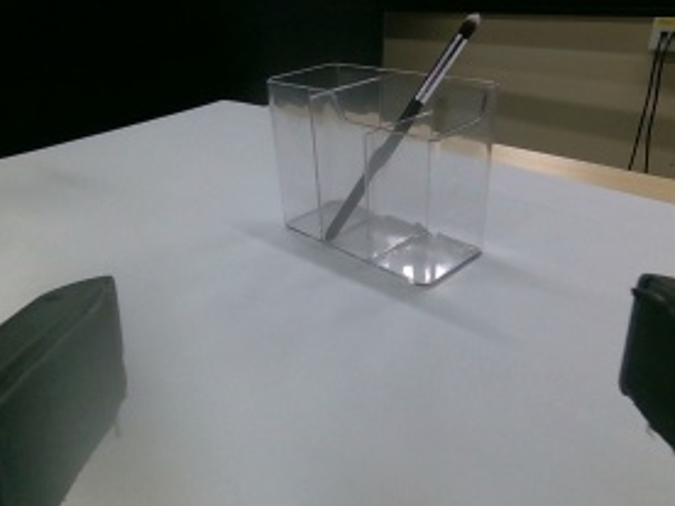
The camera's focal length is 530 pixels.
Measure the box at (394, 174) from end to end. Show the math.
Real span ≈ 13.1 cm
Endpoints: (277, 164), (487, 183)
Apparent span = √((487 − 277)² + (183 − 164)²) = 211 px
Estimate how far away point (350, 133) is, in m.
0.283
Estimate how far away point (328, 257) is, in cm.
33.1
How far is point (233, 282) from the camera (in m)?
0.315
